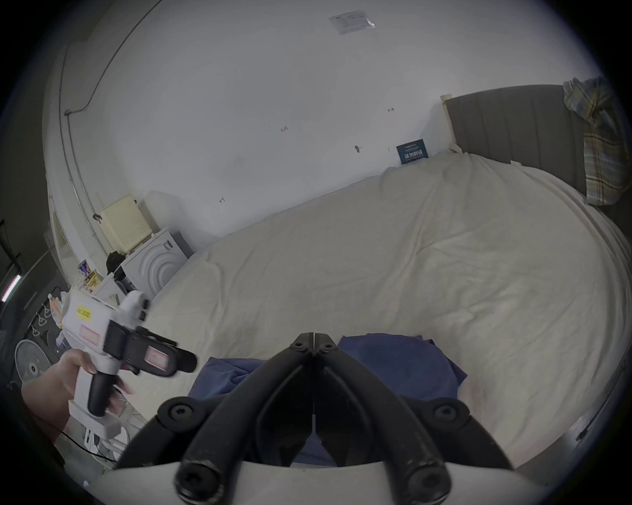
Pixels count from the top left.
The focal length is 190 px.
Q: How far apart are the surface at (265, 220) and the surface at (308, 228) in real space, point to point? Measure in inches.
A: My estimate is 20.7in.
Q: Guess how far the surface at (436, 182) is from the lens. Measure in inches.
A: I'd say 21.9in.
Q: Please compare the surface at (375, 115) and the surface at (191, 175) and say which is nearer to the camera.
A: The surface at (375, 115) is in front.
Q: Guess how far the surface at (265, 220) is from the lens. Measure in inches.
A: The depth is 44.8in.
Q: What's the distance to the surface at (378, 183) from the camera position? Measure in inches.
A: Roughly 32.1in.
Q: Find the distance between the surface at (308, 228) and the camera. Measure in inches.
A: It's roughly 27.9in from the lens.
